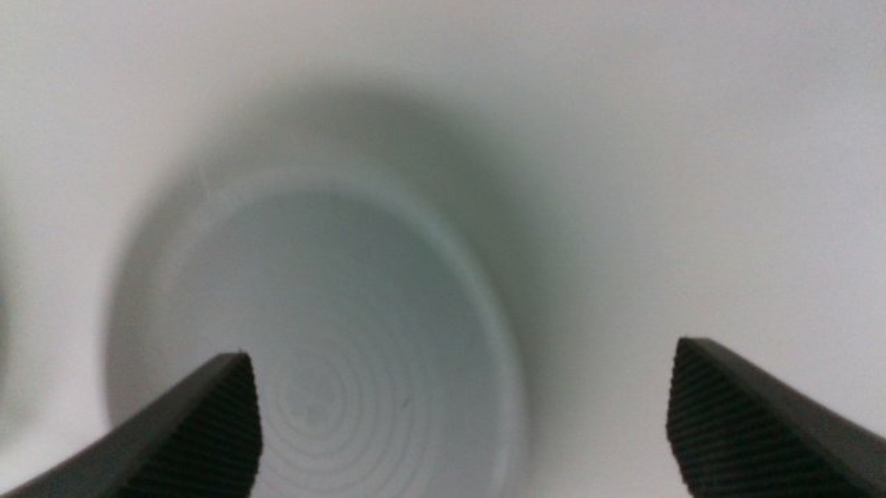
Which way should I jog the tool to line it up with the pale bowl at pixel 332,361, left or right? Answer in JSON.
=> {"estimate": "left"}
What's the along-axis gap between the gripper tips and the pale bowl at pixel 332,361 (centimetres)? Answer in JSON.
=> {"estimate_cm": 10.5}
